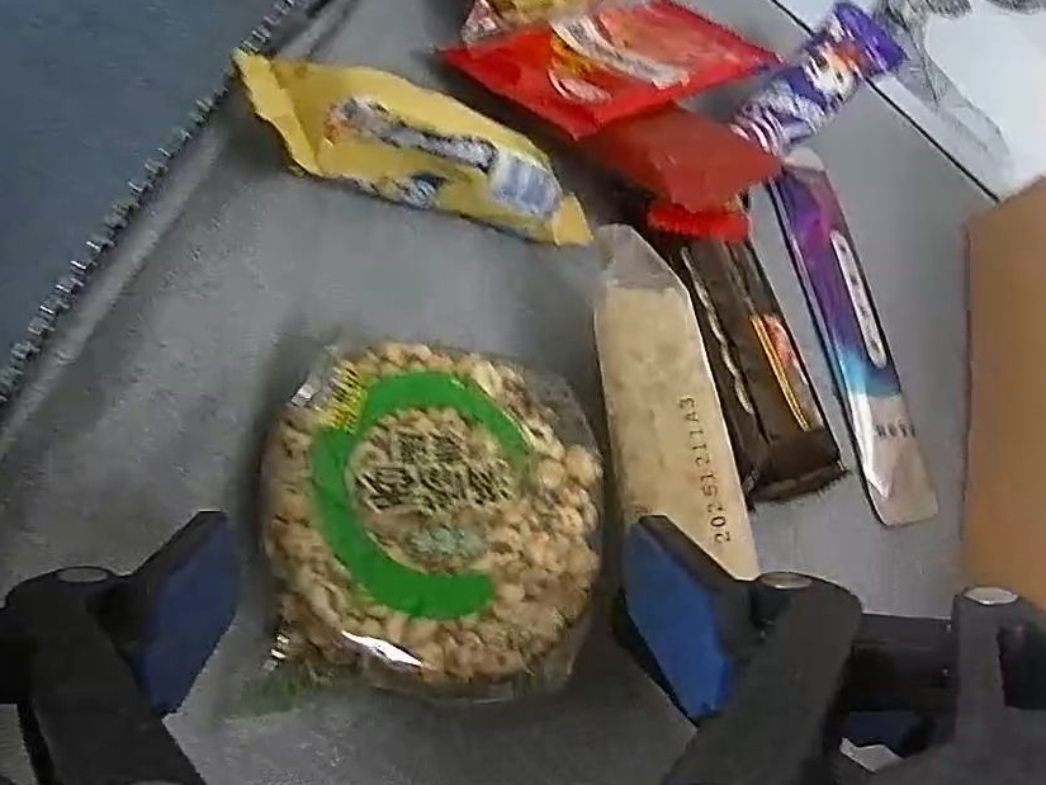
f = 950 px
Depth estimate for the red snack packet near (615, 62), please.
That's 324 mm.
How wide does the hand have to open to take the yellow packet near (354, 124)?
Probably around 33 mm.
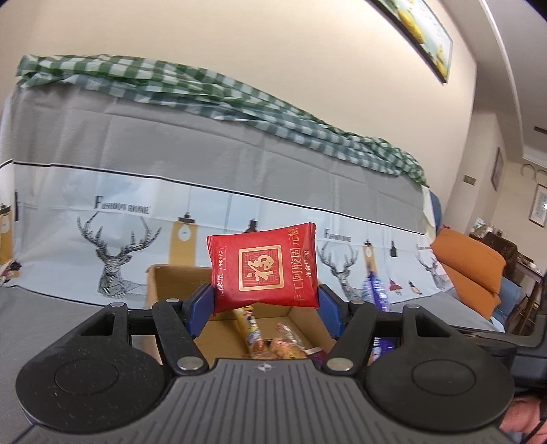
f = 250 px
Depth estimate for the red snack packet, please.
That's 148 mm.
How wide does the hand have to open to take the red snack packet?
Probably around 62 mm.
